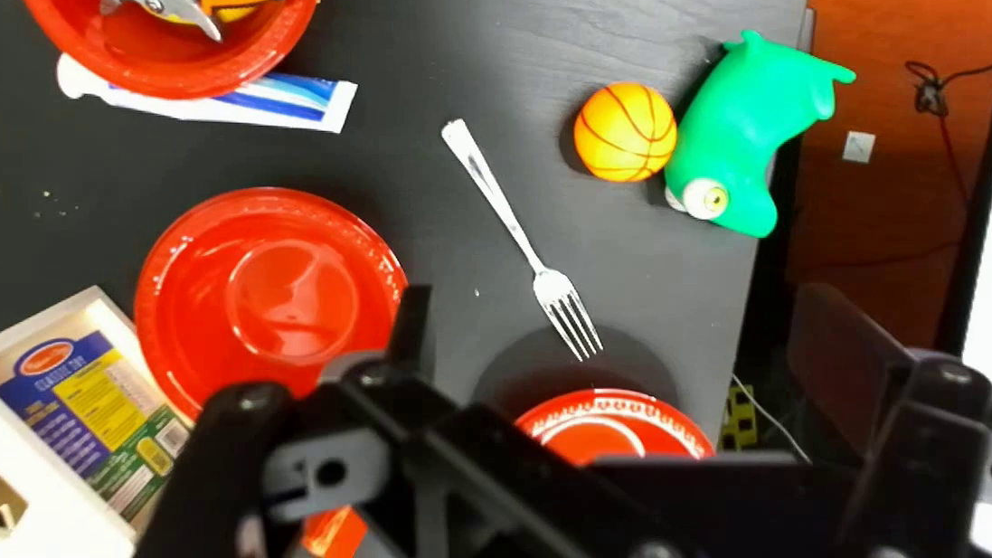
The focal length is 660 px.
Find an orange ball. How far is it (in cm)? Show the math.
Position in the image: (626, 130)
Endpoints: (572, 132), (676, 132)
Span in the image = 676 - 572 = 104 px
Physical span ≈ 6.3 cm
Distance from the camera = focal length · physical span / span in the image = 660 · 6.3 / 104 = 40.0 cm
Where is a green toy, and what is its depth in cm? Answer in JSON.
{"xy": [748, 132], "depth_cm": 40.5}
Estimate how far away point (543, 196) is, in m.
0.47
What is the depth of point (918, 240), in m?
1.29
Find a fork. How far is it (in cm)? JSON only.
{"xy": [523, 240], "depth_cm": 46.9}
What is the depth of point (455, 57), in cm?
44.3
